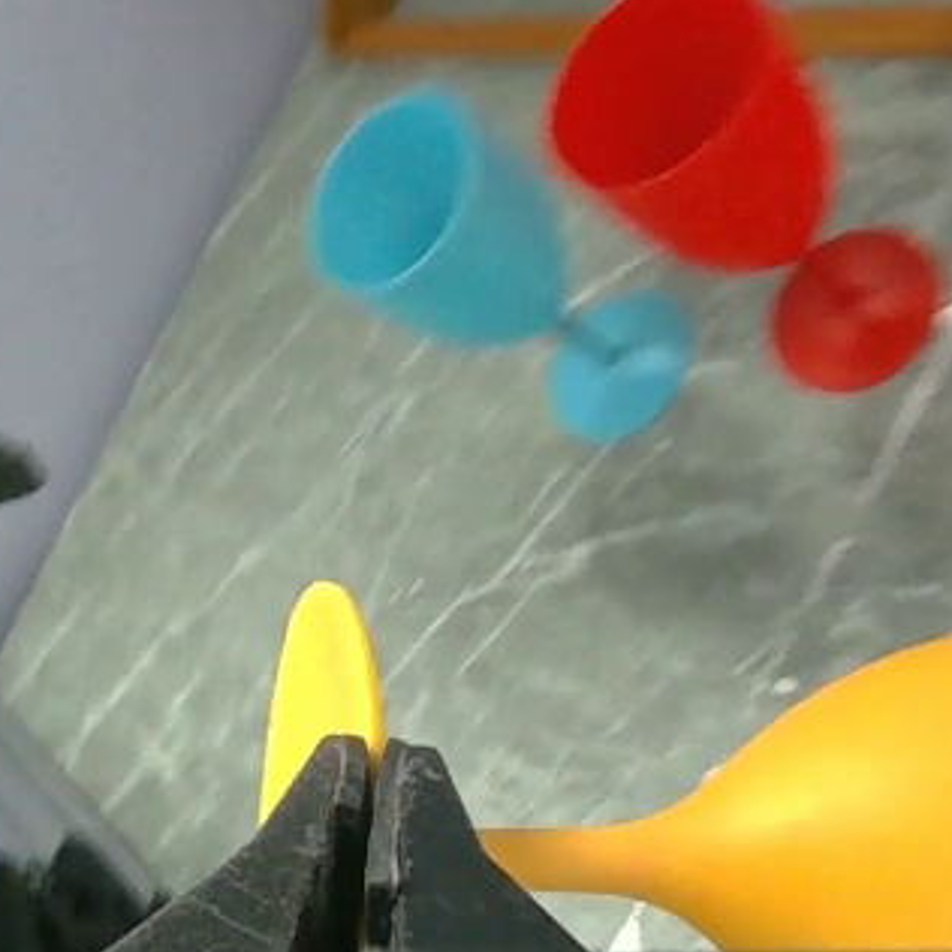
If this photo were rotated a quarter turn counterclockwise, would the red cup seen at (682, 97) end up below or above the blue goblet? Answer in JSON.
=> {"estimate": "above"}
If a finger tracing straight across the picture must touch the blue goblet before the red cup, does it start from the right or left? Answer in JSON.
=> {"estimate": "left"}
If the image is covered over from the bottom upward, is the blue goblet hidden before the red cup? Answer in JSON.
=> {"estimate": "yes"}
